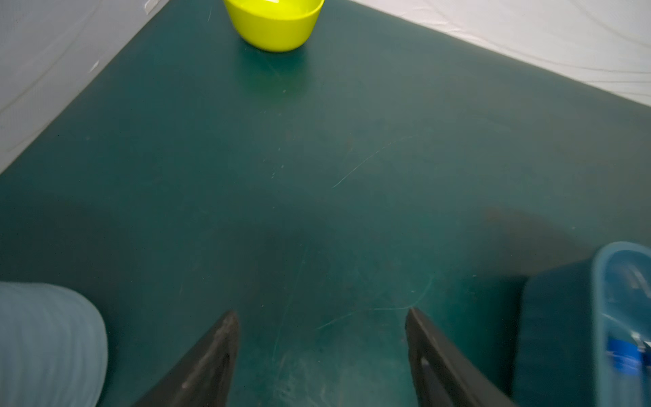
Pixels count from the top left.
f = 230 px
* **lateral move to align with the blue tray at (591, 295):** 0.164 metres to the right
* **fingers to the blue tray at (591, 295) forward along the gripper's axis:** 0.035 metres
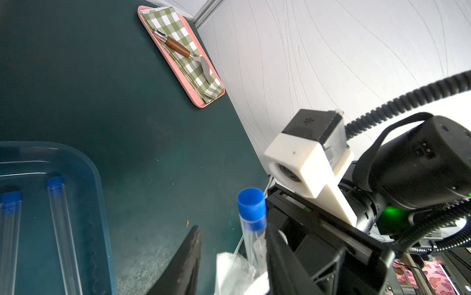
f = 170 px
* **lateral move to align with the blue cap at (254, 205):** 0.011 metres to the right
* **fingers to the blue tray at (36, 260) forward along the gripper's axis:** 0.050 metres
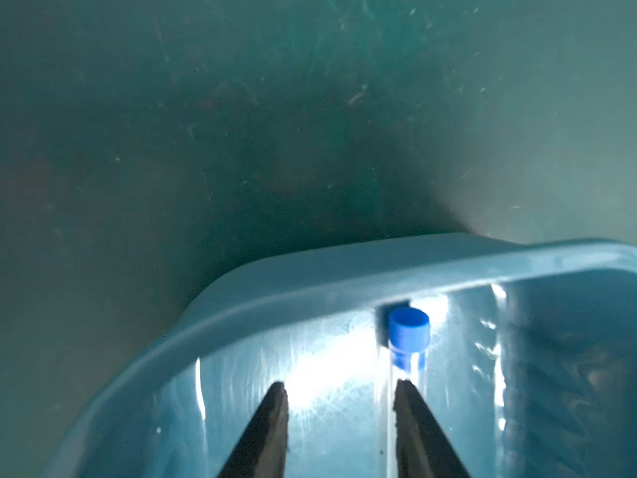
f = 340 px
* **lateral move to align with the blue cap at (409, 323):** 0.024 metres to the right
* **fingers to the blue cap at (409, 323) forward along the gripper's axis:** 0.031 metres
